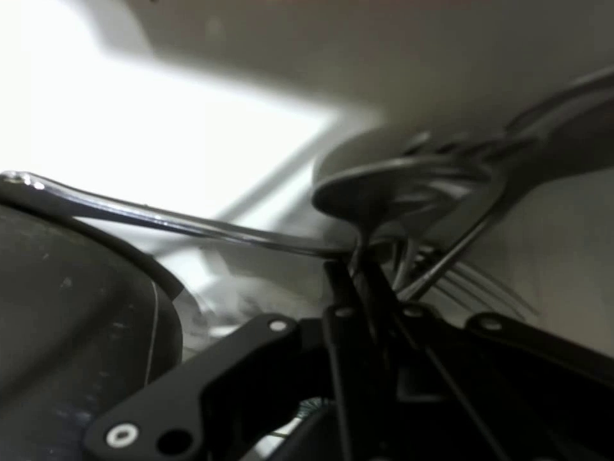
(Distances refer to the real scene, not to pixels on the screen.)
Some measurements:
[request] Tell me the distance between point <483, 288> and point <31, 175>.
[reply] 16.4cm or so.
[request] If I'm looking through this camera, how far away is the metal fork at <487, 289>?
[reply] Looks like 19.1cm.
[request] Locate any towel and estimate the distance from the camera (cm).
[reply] I don't see any towel in this image.
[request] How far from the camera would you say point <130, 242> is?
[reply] I'd estimate 16.3cm.
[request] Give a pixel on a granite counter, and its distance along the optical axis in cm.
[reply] I can't see the granite counter here.
